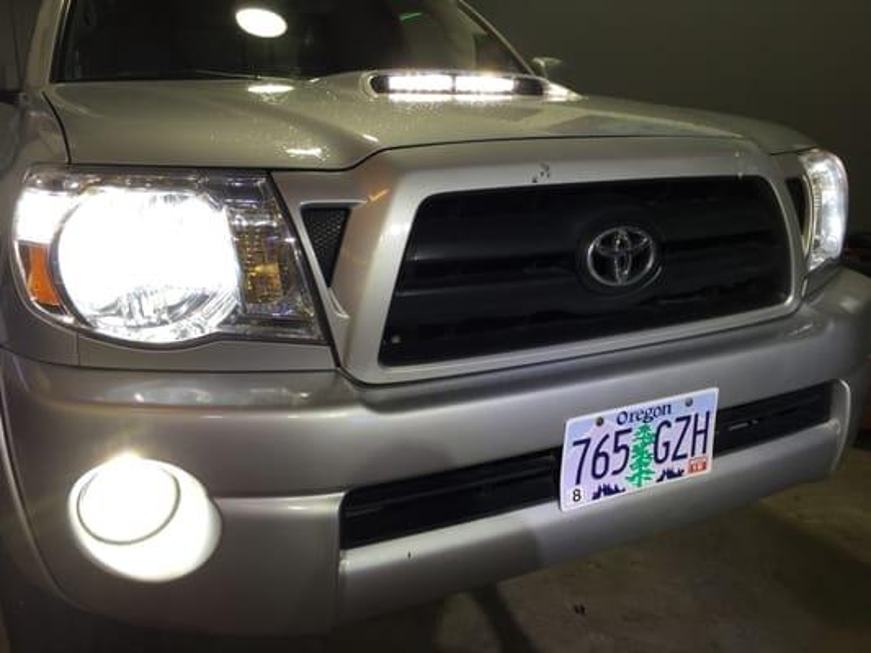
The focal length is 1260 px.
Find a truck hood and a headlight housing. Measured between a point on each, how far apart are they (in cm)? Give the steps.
Truck hood: pixel (347, 119), depth ≈ 203.8 cm
Headlight housing: pixel (160, 257), depth ≈ 187.0 cm
Difference in the image plane ≈ 35.0 cm
Depth difference = 203.8 - 187.0 = 16.8 cm
Straight-line distance = sqrt(difference in the image plane^2 + depth difference^2) = sqrt(35.0^2 + 16.8^2) = 38.8 cm
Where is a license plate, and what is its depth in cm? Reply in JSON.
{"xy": [638, 448], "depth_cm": 209.8}
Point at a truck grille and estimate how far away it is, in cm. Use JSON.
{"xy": [544, 260], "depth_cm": 204.8}
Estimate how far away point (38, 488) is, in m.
1.845
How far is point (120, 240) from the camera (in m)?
1.857
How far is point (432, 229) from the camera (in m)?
1.947
